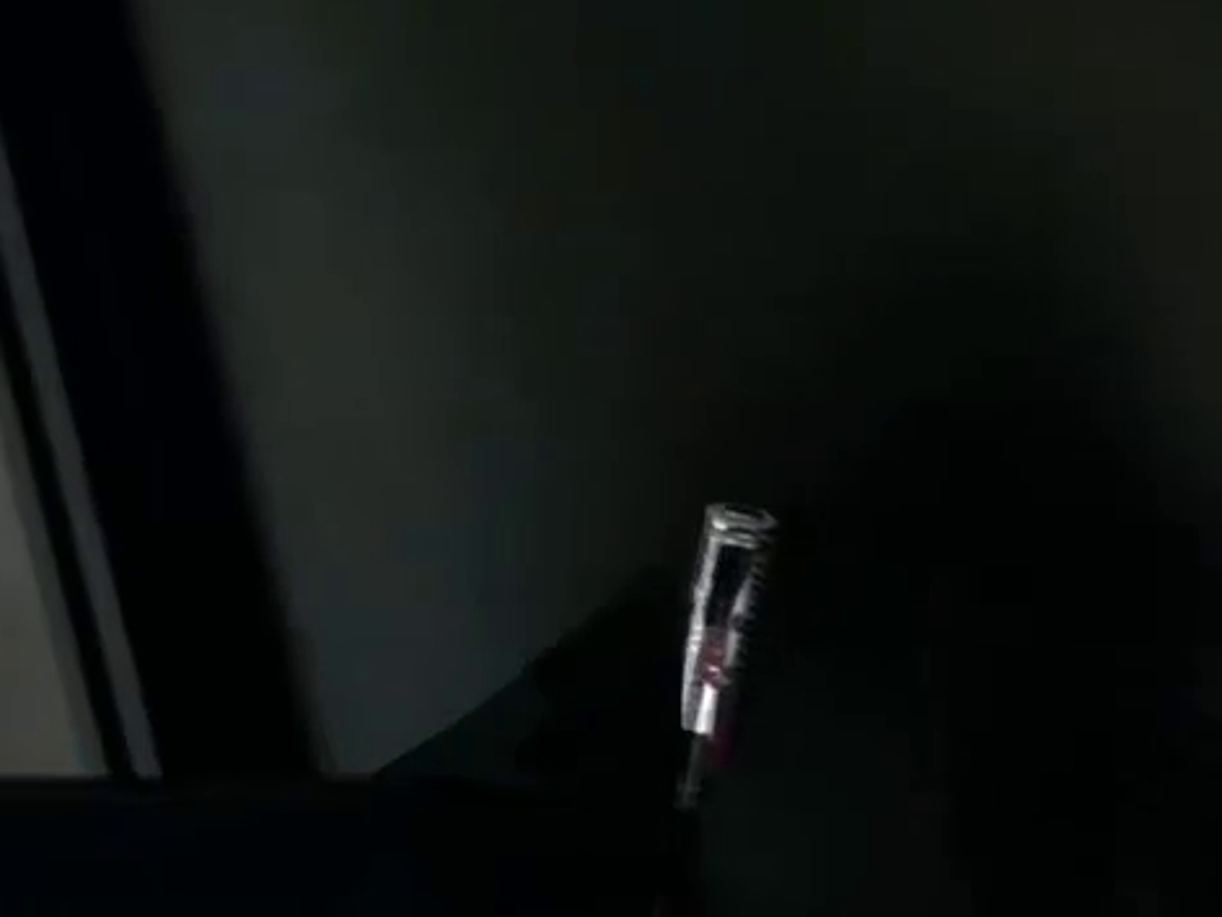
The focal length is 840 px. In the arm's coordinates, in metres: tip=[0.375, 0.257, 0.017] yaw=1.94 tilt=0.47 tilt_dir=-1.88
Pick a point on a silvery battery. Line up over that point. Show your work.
Silvery battery: at (728, 607)
Going straight down, the gripper lands at: (801, 591)
Error right in the image ≈ -0.009 m
Error up in the image ≈ -0.002 m
Image right, in the arm's axes = (cos(yaw), sin(yaw)) = (cos(1.94), sin(1.94)) = (-0.361, 0.933)
Image up, in the arm's axes = (-sin(yaw), cos(yaw)) = (-0.933, -0.361)
Move = error right × image right + error up × image up = -0.009 × (-0.361, 0.933) + (-0.002) × (-0.933, -0.361) = (0.005, -0.008) m
New position = tip + move = (0.375, 0.257) + (0.005, -0.008) = (0.380, 0.249) m
Length of the move = √(0.005² + (-0.008)²) = 0.009 m
Lined up to begin with (within 0.02 m)? 0.009 < 0.02, so yes
